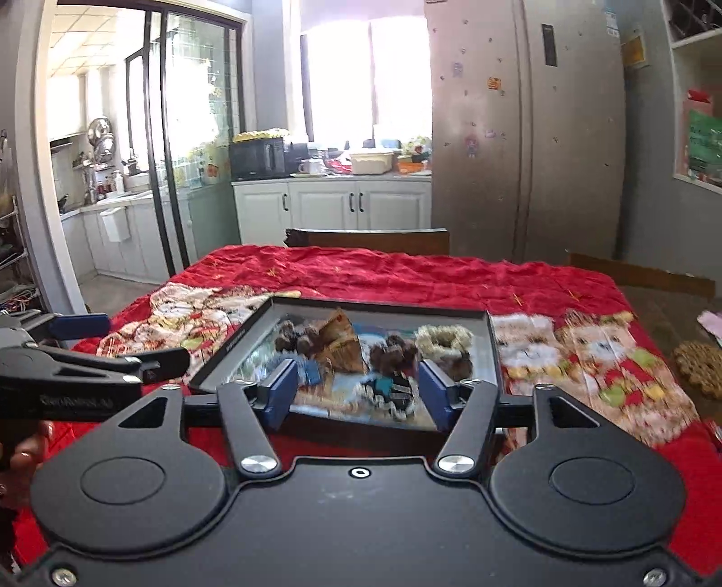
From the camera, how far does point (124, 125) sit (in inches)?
113.91

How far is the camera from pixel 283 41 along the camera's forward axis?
1961 mm

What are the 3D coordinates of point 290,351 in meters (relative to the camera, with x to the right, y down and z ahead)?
(-0.085, 0.081, 0.402)

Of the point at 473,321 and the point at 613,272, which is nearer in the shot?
the point at 473,321

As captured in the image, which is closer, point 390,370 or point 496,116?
point 390,370

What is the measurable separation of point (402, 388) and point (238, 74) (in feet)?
8.667

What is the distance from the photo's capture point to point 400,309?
0.458 m

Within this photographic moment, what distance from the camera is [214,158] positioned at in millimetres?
2125

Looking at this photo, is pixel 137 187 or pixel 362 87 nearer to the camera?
pixel 362 87

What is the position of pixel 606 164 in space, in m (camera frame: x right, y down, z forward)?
(1.079, -0.525, 1.108)

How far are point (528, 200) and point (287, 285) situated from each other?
1.160 meters

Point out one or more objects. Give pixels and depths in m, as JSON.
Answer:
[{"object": "teal binder clip", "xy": [384, 384], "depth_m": 0.332}]

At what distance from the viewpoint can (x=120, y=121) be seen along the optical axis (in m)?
2.860

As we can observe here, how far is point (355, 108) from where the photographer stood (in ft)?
7.086

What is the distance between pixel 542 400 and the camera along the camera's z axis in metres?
0.076

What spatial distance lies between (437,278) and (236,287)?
386 millimetres

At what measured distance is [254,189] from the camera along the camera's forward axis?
83.39 inches

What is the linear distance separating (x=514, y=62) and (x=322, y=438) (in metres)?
1.490
